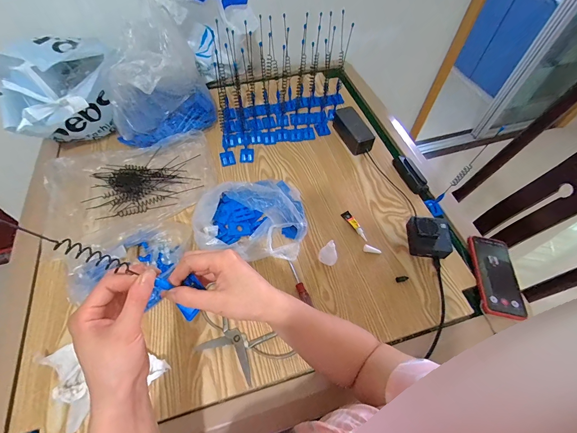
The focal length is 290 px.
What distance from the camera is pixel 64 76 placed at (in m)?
0.659

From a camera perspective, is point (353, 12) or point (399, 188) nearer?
point (399, 188)

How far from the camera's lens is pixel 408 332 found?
50.8 centimetres

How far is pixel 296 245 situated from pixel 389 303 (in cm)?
20.4

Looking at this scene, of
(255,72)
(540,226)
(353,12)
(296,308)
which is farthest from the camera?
(353,12)

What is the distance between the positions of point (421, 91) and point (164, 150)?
123.3 cm

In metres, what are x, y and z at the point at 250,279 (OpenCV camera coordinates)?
(-0.039, 0.065, 0.298)

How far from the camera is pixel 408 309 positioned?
1.733 ft

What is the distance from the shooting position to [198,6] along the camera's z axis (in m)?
0.689

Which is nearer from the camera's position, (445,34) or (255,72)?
(255,72)

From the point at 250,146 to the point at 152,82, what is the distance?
260 millimetres

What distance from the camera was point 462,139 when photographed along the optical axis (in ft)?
6.839

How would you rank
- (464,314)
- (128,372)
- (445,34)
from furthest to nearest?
(445,34)
(464,314)
(128,372)

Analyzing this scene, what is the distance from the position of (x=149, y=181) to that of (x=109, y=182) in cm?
9.1

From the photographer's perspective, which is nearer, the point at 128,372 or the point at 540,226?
the point at 128,372

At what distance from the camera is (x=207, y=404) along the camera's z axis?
44.0cm

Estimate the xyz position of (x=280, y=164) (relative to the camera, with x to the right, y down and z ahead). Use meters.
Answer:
(-0.021, -0.128, 0.713)

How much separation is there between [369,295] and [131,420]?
408 mm

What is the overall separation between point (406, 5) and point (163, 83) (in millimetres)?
1110

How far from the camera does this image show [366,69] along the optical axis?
149.3 cm

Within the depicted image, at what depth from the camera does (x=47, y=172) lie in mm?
646

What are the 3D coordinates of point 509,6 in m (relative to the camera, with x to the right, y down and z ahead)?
(1.465, -1.391, 1.898)

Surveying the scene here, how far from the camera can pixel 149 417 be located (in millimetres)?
279
